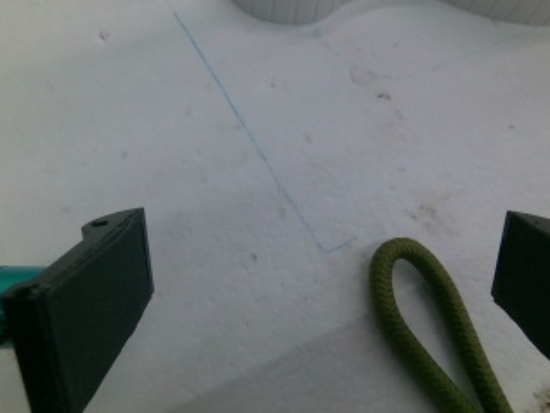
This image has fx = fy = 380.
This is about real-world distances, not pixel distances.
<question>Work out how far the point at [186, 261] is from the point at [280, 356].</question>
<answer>My estimate is 4.2 cm.</answer>
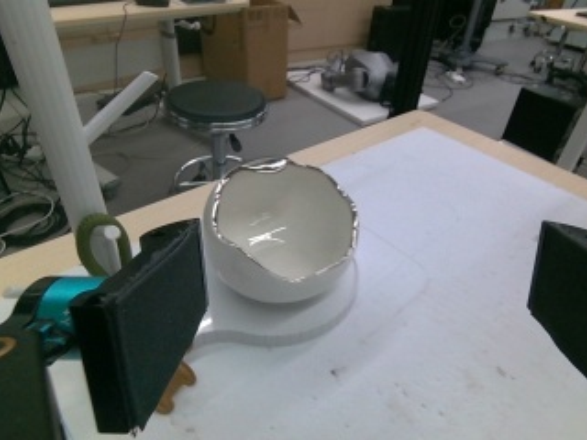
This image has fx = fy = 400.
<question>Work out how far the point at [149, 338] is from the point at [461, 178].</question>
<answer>My estimate is 59.1 cm.</answer>
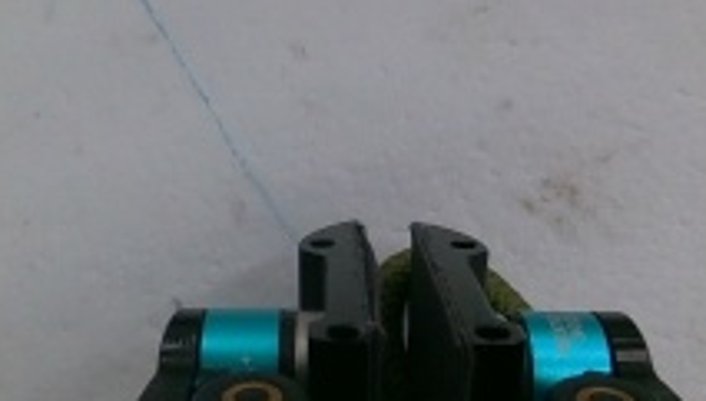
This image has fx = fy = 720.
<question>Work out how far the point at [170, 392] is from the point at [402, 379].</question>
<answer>My estimate is 3.4 cm.</answer>
